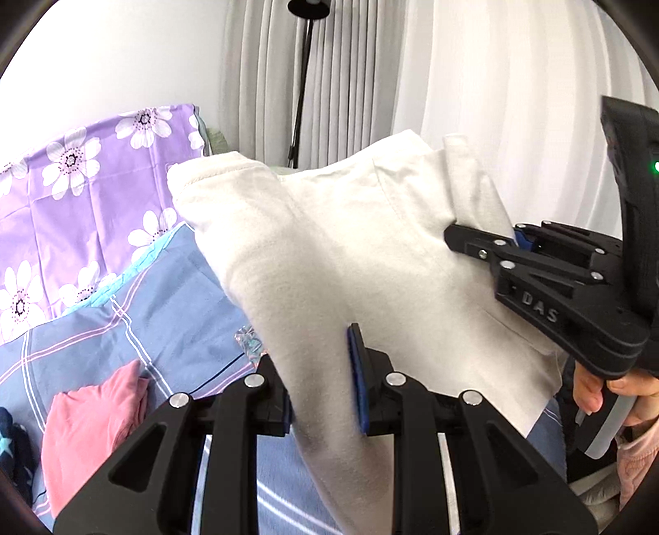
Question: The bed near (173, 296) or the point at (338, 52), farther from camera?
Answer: The point at (338, 52), it's more distant.

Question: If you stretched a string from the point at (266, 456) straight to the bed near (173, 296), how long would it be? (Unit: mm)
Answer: Looks like 359 mm.

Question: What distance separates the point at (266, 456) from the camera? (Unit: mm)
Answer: That's 194 mm.

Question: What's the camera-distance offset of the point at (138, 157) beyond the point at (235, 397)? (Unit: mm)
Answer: I'd say 570 mm.

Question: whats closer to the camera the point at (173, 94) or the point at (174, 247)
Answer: The point at (174, 247), it seems.

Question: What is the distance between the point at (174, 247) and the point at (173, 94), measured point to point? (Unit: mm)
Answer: About 833 mm apart.

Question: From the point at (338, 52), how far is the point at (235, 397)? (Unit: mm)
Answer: About 947 mm.

